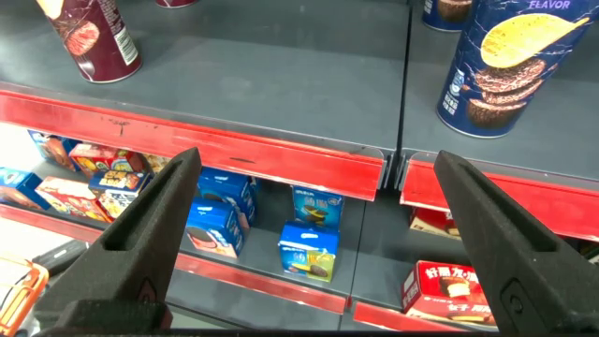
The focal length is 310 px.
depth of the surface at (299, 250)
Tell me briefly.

I'd say 47.6 cm.

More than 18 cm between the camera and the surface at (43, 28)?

Yes

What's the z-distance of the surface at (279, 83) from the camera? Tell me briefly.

Roughly 31.5 cm.

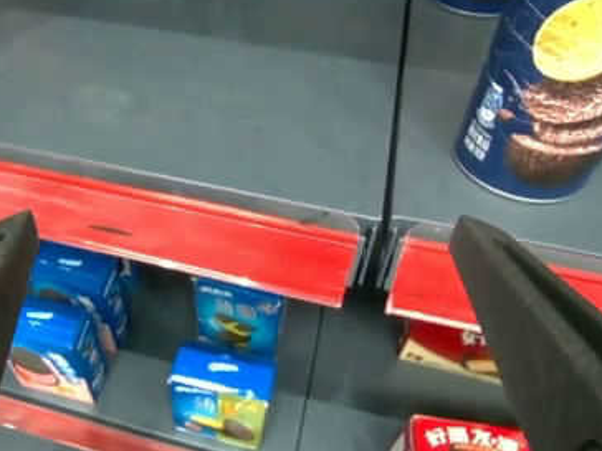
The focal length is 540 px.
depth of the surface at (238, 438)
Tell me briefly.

I'd say 52.2 cm.

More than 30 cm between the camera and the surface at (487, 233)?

No

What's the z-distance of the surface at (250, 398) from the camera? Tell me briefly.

Roughly 46.1 cm.

